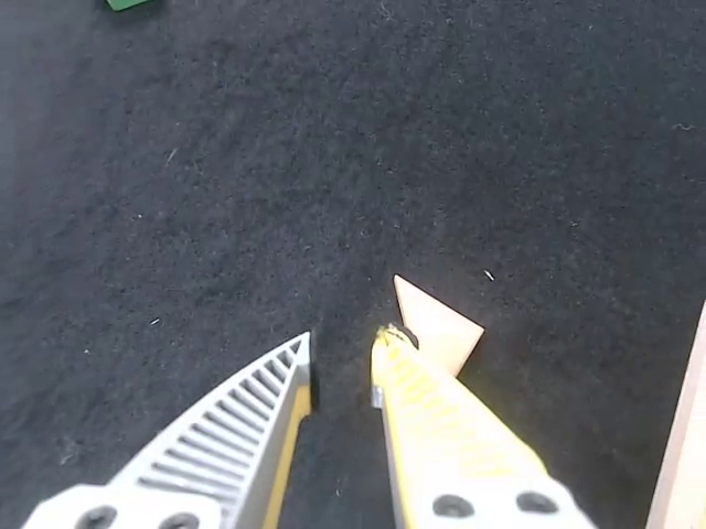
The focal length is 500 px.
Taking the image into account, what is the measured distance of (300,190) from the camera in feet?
0.646

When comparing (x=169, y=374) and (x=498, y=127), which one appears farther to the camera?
(x=498, y=127)

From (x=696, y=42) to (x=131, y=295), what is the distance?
0.265 m

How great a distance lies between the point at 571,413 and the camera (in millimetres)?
160

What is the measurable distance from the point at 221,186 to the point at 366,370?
0.092 meters

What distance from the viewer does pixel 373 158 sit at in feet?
0.666

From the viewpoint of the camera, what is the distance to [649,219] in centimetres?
18.8

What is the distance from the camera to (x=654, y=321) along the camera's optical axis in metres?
0.172

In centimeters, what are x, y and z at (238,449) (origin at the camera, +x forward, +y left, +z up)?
(8.8, 1.8, -3.3)

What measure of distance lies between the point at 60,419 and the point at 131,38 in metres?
0.169

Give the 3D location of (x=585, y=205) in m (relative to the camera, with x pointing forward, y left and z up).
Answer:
(0.192, -0.093, 0.020)

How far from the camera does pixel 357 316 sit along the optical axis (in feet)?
0.572

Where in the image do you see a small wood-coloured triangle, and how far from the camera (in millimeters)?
[441,328], 164 millimeters

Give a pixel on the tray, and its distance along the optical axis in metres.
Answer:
(684, 440), 0.153 metres

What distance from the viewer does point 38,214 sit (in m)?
0.195

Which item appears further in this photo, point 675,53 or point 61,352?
point 675,53

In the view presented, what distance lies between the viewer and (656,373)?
0.540ft

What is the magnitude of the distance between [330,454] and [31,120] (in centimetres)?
18.4
